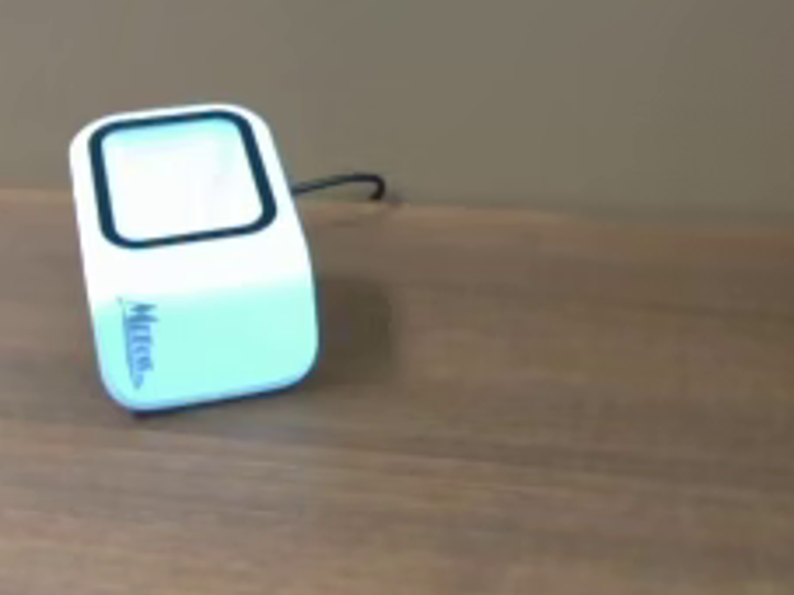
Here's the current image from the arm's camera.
**How much is the width of the white barcode scanner (meters)? Number only.**
0.086

